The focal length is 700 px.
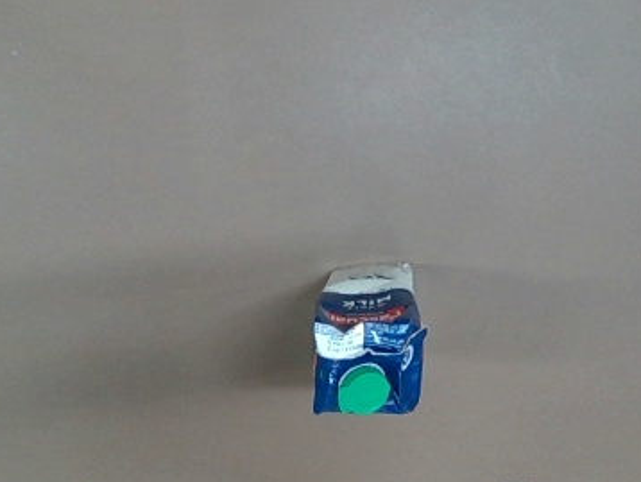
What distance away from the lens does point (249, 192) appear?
63.2 centimetres

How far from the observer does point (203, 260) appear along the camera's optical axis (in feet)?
2.108

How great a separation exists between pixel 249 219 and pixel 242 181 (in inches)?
1.37

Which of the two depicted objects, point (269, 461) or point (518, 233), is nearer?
point (518, 233)

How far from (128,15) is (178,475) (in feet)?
1.417

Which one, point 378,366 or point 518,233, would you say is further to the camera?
point 518,233

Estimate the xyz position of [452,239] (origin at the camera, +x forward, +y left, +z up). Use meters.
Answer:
(0.629, -0.120, 0.001)

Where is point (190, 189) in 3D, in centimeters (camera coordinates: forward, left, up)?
(63.4, 11.7, 4.7)

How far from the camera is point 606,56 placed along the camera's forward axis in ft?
1.964

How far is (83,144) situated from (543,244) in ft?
1.401

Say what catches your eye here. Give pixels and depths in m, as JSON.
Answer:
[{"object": "milk", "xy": [369, 343], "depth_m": 0.444}]

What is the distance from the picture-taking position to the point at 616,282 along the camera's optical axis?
0.627m

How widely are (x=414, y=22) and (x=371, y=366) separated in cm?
31.8

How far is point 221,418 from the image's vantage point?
664 mm

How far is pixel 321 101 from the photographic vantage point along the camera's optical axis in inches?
24.28

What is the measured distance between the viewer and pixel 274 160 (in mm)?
626

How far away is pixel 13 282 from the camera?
65.4 centimetres
